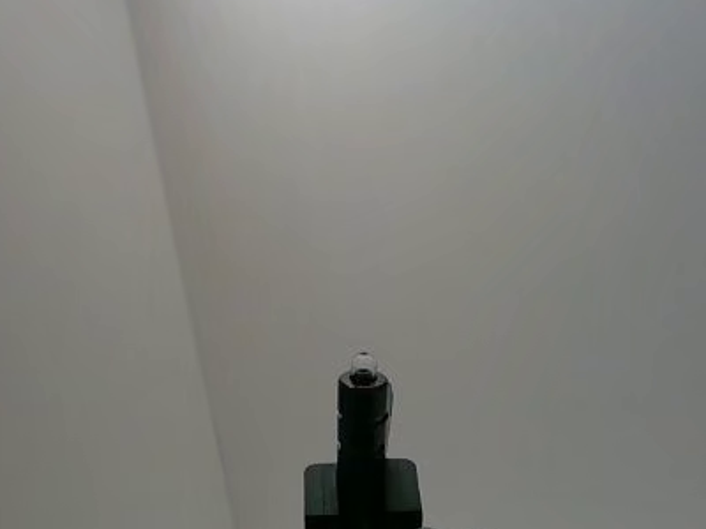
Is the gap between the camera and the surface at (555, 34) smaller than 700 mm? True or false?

true

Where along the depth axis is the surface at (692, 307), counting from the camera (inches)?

Depth: 18.8 in.

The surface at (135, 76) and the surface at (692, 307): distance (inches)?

They're about 24.8 in apart.

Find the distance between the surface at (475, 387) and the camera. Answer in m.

The depth is 0.610 m.

